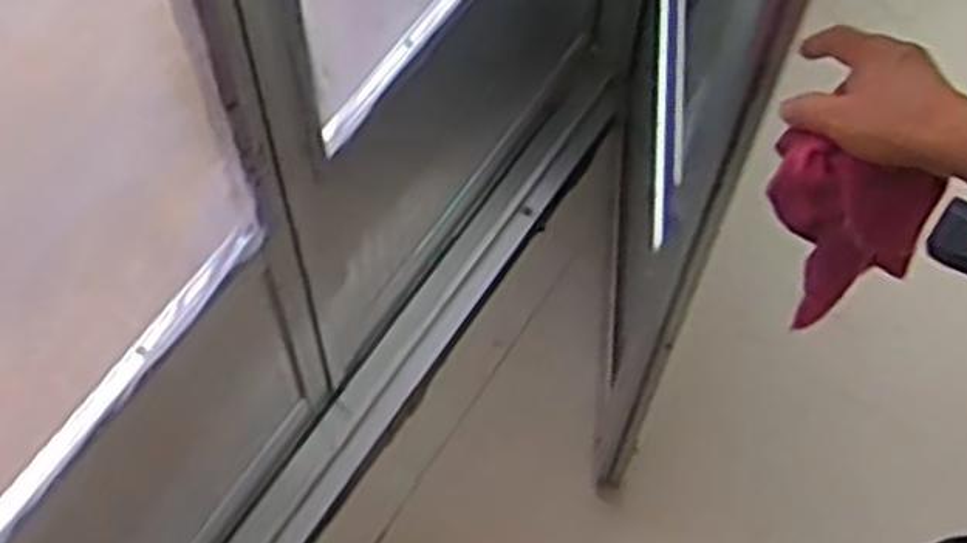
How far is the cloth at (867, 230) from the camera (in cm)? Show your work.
Edges: (796, 129), (796, 330)
Real size ≈ 13.3 cm
Size in pixels = 330 - 129 = 201 px
Focal length ≈ 1150 px
Distance from the camera = focal length · real size / size in pixels = 1150 · 13.3 / 201 = 76.1 cm
